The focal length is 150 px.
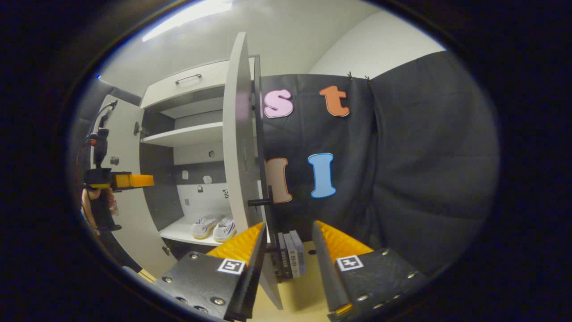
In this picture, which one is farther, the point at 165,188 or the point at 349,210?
the point at 349,210

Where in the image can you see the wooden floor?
[300,299]

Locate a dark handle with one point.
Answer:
(261, 202)

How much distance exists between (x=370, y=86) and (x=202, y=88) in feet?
3.506

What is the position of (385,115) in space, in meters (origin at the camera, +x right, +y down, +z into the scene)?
(0.627, -0.355, 0.697)

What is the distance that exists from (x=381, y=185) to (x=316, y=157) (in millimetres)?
471

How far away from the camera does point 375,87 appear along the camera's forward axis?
0.740 m

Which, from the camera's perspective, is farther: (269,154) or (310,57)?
(310,57)

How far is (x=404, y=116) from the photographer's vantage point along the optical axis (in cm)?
56.1

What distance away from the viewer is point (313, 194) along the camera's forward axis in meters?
0.871

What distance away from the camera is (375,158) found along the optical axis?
0.810m

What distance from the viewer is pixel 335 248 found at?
0.086 m

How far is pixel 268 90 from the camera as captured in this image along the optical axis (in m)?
0.913

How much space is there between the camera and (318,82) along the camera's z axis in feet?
2.830

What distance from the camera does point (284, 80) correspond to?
0.902m

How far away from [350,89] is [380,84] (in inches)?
9.27

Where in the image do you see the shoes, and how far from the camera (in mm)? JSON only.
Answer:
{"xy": [224, 230], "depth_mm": 442}

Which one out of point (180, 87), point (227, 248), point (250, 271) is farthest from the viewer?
point (180, 87)

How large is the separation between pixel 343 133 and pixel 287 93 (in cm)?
50.0

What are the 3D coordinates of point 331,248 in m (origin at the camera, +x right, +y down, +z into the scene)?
(0.033, 0.072, 0.087)
